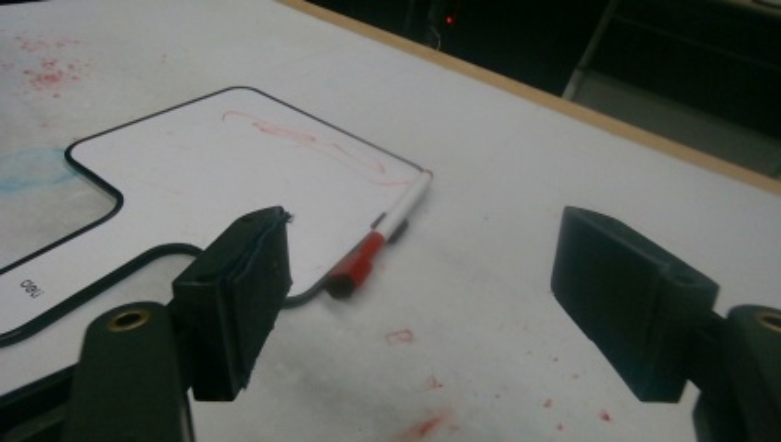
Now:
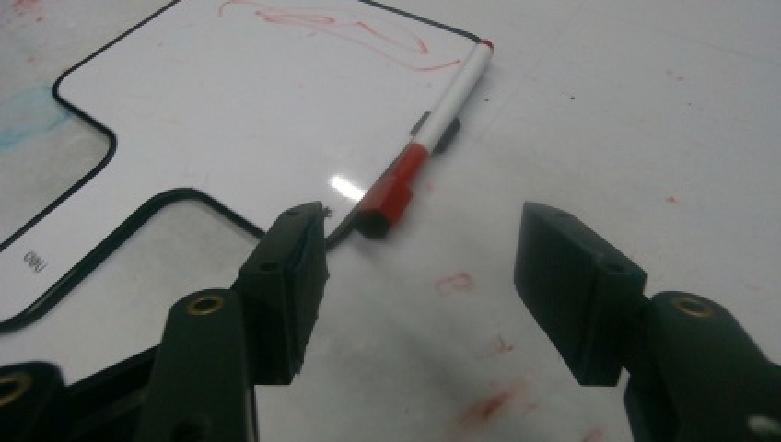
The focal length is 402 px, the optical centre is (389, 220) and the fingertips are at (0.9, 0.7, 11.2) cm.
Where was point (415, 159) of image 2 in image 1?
[375, 242]
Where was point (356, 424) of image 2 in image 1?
[318, 439]
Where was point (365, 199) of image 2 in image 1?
[336, 267]
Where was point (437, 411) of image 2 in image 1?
[384, 430]
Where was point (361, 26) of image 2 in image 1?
[336, 147]
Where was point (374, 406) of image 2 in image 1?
[334, 424]
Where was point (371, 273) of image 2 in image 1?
[335, 324]
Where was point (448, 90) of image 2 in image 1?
[400, 200]
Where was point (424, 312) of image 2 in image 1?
[376, 355]
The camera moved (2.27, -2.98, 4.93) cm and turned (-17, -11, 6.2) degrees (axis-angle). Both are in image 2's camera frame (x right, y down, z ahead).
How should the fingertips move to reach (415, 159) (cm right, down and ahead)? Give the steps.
Same point in image 1: (375, 242)
Lens distortion: small
With the camera's turn undone = (375, 242) rotated by (17, 11, -6.2) degrees = (450, 117)
Disparity in y = 117 - 159 = -42 px
Pixels from centre = 117 - 220 = -103 px
Depth = (focal length × move down - pixels from centre × move ahead) / disparity = (402 × (-2.98) - (-103) × 4.93) / (-42) = (-1197.96 - (-507.79)) / (-42) = -690.17 / (-42) = 16.4 cm
Right of the camera = (x - centre x) × depth / focal length = (415 - 389) × 16.4 / 402 = 1.1 cm
Down from the camera = (y - centre y) × depth / focal length = (159 - 220) × 16.4 / 402 = -2.5 cm
Offset = (right, down, depth) - fingertips = (1.1, -2.5, 16.4) - (0.9, 0.7, 11.2) = (0.2, -3.2, 5.2) cm
Between the fingers? no
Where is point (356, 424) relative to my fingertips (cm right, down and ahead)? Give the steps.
Same point in image 1: (318, 439)
Lens distortion: small
With the camera's turn undone = (318, 439) rotated by (17, 11, -6.2) degrees = (415, 303)
Disparity in y = 303 - 424 = -121 px
Pixels from centre = 303 - 220 = 83 px
Depth = (focal length × move down - pixels from centre × move ahead) / disparity = (402 × (-2.98) - 83 × 4.93) / (-121) = (-1197.96 - 409.19) / (-121) = -1607.15 / (-121) = 13.3 cm
Right of the camera = (x - centre x) × depth / focal length = (356 - 389) × 13.3 / 402 = -1.1 cm
Down from the camera = (y - centre y) × depth / focal length = (424 - 220) × 13.3 / 402 = 6.7 cm
Offset = (right, down, depth) - fingertips = (-1.1, 6.7, 13.3) - (0.9, 0.7, 11.2) = (-2.0, 6.0, 2.1) cm
Between the fingers? no
